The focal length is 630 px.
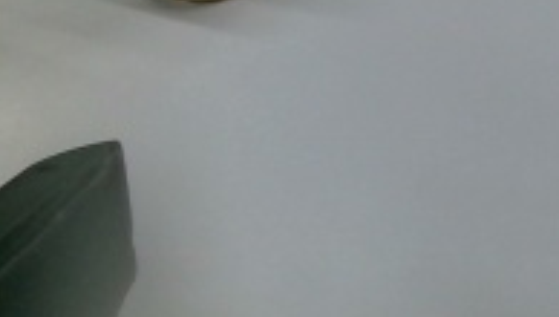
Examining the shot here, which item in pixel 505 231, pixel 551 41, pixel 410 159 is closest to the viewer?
pixel 505 231

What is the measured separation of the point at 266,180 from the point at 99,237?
0.588 ft

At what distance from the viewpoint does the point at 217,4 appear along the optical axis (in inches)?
17.18

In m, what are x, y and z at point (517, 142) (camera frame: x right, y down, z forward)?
(0.100, -0.007, 0.253)

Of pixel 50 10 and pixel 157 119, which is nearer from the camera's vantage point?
pixel 157 119

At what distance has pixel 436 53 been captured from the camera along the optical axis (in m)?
0.330

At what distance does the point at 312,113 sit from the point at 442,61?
0.079 m

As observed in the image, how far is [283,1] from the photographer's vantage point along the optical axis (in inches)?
16.60

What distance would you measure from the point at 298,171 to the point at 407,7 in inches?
6.85

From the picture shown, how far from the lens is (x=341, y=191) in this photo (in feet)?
0.815

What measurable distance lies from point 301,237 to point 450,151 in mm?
75

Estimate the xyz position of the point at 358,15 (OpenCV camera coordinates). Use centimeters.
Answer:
(5.0, -9.0, 38.6)

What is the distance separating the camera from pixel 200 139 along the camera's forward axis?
0.973 ft

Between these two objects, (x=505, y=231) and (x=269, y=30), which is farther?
(x=269, y=30)

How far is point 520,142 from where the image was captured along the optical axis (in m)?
0.253

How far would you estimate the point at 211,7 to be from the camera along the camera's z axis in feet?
1.424

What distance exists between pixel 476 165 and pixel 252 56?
0.528 feet

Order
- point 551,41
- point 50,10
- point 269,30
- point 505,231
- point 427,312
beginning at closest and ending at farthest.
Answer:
point 427,312, point 505,231, point 551,41, point 269,30, point 50,10

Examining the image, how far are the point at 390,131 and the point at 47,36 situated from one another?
26.4 centimetres

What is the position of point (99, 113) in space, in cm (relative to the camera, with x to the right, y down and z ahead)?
(-8.9, -2.3, 33.3)

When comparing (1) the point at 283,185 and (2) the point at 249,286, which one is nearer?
(2) the point at 249,286

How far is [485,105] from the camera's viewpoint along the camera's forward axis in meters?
0.280

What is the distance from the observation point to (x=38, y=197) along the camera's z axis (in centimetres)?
7.8
